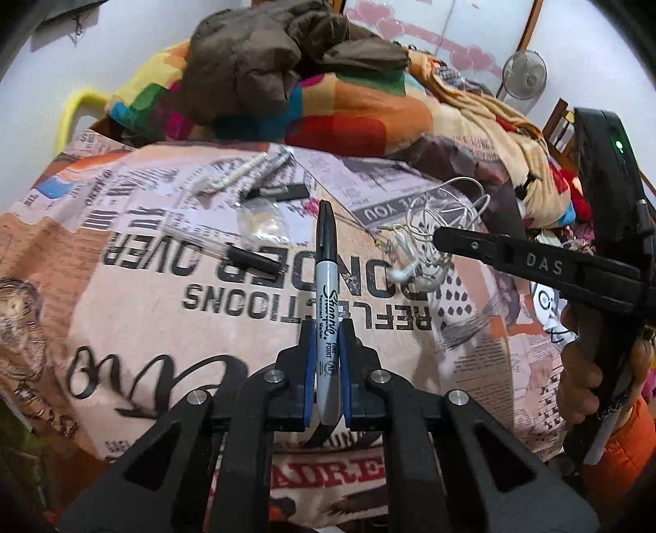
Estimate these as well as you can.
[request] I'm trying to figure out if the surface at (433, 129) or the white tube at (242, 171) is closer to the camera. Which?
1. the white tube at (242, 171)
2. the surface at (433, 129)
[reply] 1. the white tube at (242, 171)
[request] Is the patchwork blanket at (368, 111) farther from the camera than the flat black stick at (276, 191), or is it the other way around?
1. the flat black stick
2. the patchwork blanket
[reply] 2. the patchwork blanket
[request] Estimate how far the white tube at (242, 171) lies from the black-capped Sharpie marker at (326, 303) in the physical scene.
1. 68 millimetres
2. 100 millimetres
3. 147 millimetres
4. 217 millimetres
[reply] 4. 217 millimetres
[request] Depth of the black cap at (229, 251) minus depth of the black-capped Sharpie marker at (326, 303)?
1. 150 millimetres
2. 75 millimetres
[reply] 2. 75 millimetres
